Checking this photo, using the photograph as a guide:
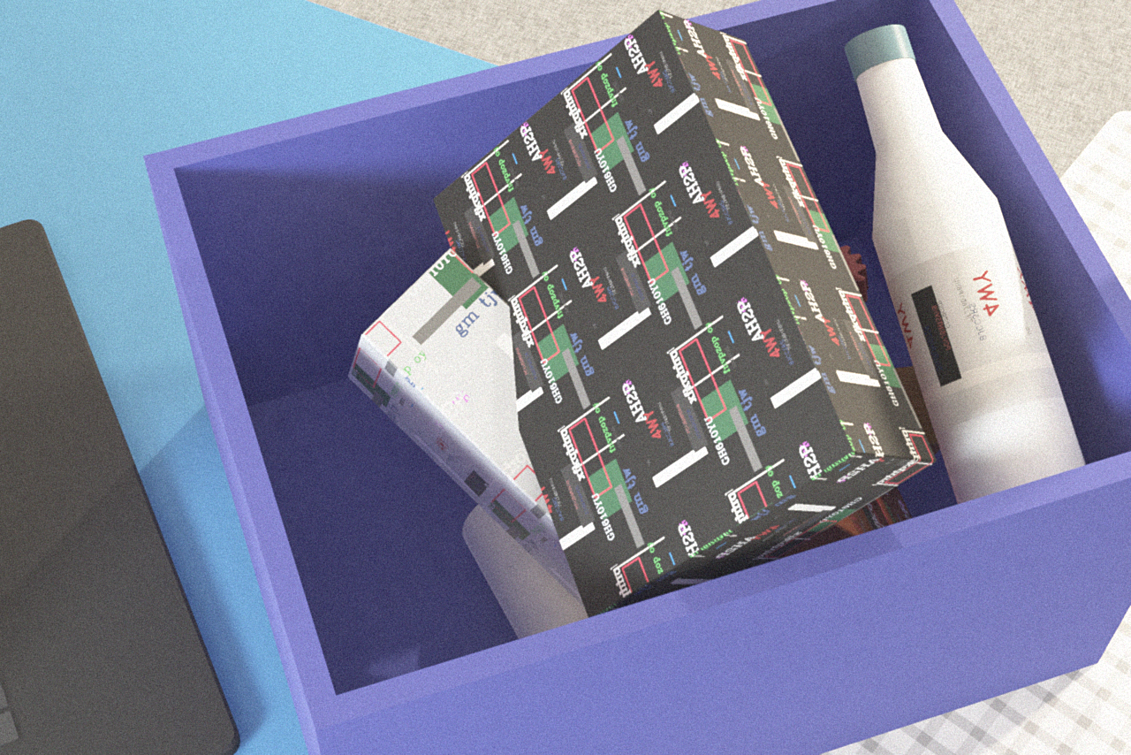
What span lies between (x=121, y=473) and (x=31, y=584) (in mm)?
77

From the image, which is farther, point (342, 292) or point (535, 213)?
point (342, 292)

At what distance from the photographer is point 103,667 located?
1047 mm

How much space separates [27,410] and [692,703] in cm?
42.5

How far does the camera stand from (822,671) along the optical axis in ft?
3.10

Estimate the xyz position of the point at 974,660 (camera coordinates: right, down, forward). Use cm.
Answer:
(19.8, 13.7, 100.3)

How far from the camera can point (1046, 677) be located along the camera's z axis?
1.06 m

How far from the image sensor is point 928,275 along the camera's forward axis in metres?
0.94

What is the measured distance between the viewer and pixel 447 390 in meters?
0.92

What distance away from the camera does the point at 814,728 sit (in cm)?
100.5

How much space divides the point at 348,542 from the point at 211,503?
0.08m

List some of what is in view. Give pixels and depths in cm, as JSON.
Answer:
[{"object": "box", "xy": [679, 321], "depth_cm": 86.3}]

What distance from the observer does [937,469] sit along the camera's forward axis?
112.7 cm

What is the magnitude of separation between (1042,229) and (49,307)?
0.55m

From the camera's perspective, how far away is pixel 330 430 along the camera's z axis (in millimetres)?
1133

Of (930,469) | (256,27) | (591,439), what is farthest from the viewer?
(256,27)

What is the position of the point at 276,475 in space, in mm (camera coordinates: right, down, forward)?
(-157, 53, 1118)

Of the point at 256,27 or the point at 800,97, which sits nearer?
the point at 800,97
